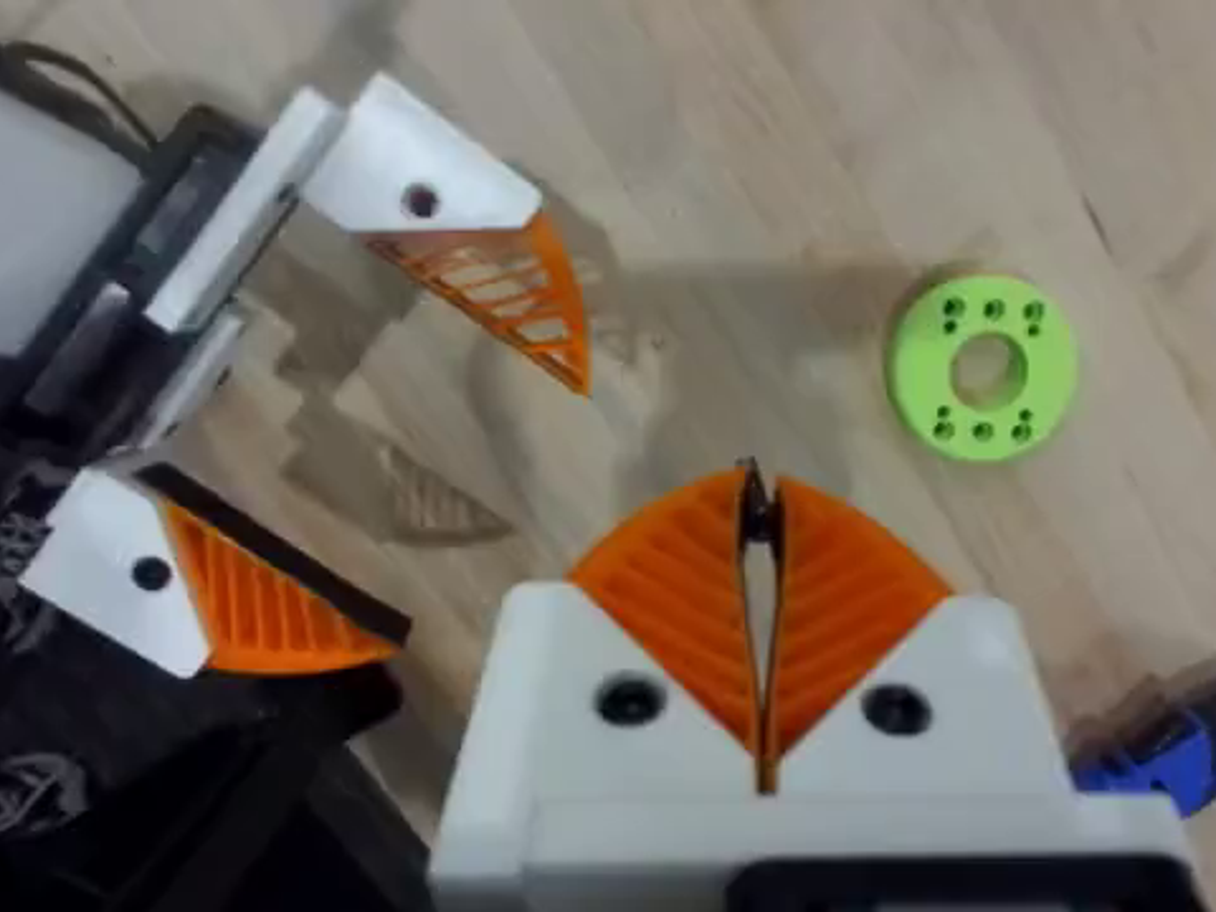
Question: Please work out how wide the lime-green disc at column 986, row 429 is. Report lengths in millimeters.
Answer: 93

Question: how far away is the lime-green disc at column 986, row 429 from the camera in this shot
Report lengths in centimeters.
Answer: 45.6

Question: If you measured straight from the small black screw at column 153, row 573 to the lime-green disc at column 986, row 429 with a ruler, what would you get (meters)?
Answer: 0.350

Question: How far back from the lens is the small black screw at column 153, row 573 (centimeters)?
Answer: 25.9

